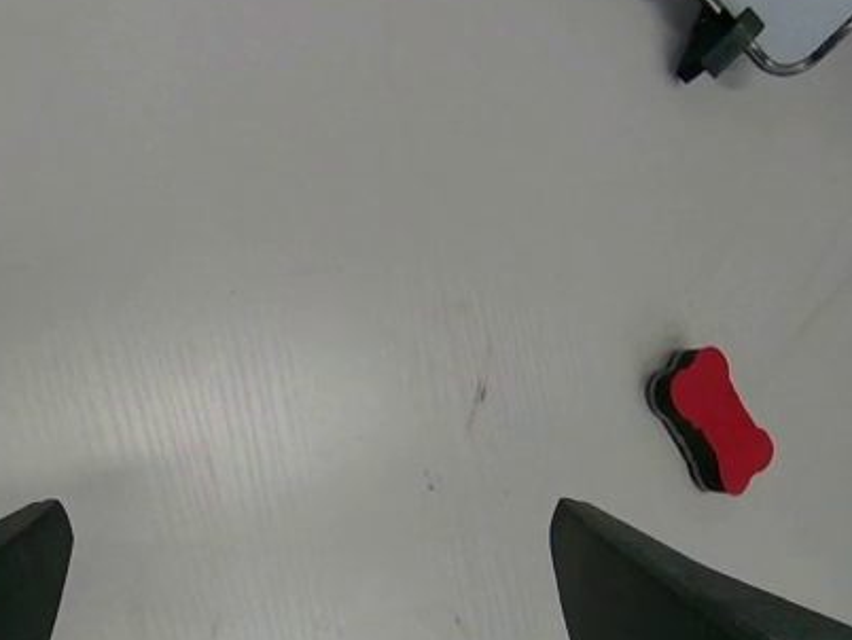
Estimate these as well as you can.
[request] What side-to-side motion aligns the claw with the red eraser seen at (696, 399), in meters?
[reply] Roughly 0.183 meters right.
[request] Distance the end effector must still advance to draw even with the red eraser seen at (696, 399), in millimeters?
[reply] 177 millimeters forward.
